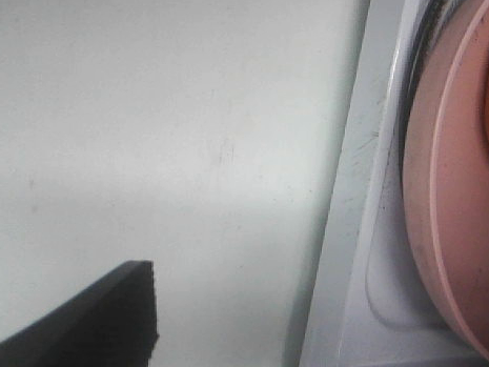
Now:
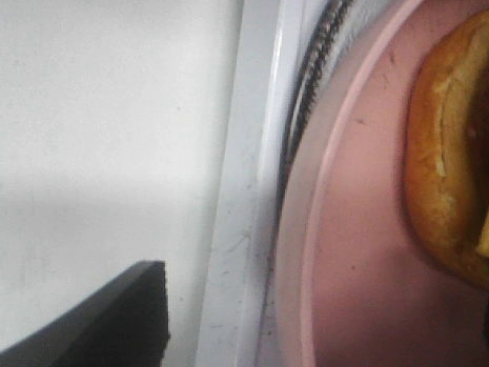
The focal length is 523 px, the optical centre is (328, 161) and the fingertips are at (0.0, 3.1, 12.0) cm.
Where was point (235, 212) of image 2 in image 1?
[364, 121]
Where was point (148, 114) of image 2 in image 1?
[300, 52]
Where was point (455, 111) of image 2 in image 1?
out of view
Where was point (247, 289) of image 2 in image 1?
[375, 171]
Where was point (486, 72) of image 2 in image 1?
out of view
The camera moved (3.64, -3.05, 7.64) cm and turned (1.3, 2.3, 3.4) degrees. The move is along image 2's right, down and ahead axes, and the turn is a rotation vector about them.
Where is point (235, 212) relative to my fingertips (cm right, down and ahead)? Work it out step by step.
Same point in image 1: (364, 121)
Lens distortion: small
Corrected for the turn = (364, 121) rotated by (-1.3, -2.3, -3.4) degrees = (341, 132)
Disparity in x = 341 - 235 = 106 px
Pixels from centre = 341 - 328 = 13 px
Depth = (focal length * move right - pixels from centre * move ahead) / disparity = (523 * 3.64 - 13 * 7.64) / 106 = (1903.72 - 99.32) / 106 = 1804.4 / 106 = 17.0 cm
Right of the camera = (x - centre x) * depth / focal length = (235 - 328) * 17.0 / 523 = -3.0 cm
Down from the camera = (y - centre y) * depth / focal length = (212 - 161) * 17.0 / 523 = 1.7 cm
Offset = (right, down, depth) - fingertips = (-3.0, 1.7, 17.0) - (0.0, 3.1, 12.0) = (-3.0, -1.4, 5.0) cm
Is that point where the fingertips would close? no
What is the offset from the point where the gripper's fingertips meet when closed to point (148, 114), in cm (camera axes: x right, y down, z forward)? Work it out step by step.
Same point in image 1: (300, 52)
Lens distortion: small
Corrected for the turn = (300, 52) rotated by (-1.3, -2.3, -3.4) degrees = (273, 66)
Disparity in x = 273 - 148 = 125 px
Pixels from centre = 273 - 328 = -55 px
Depth = (focal length * move right - pixels from centre * move ahead) / disparity = (523 * 3.64 - (-55) * 7.64) / 125 = (1903.72 - (-420.2)) / 125 = 2323.92 / 125 = 18.6 cm
Right of the camera = (x - centre x) * depth / focal length = (148 - 328) * 18.6 / 523 = -6.4 cm
Down from the camera = (y - centre y) * depth / focal length = (114 - 161) * 18.6 / 523 = -1.7 cm
Offset = (right, down, depth) - fingertips = (-6.4, -1.7, 18.6) - (0.0, 3.1, 12.0) = (-6.4, -4.8, 6.6) cm
Is that point where the fingertips would close? no
